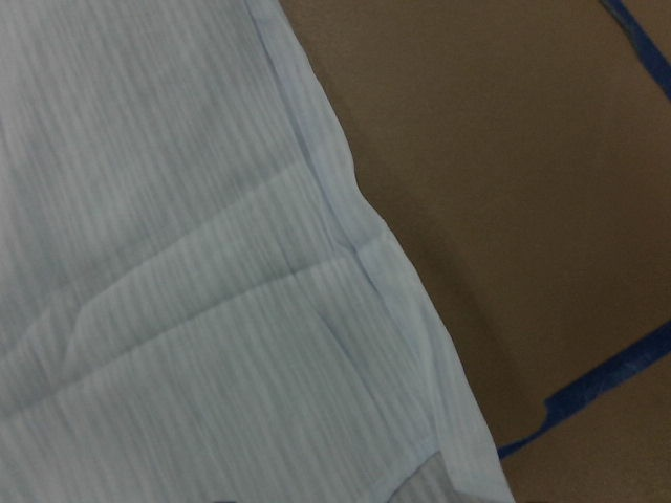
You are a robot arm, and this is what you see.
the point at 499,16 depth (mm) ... 213
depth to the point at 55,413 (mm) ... 189
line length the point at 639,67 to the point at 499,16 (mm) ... 63
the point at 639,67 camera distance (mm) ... 207
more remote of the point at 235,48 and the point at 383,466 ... point at 235,48
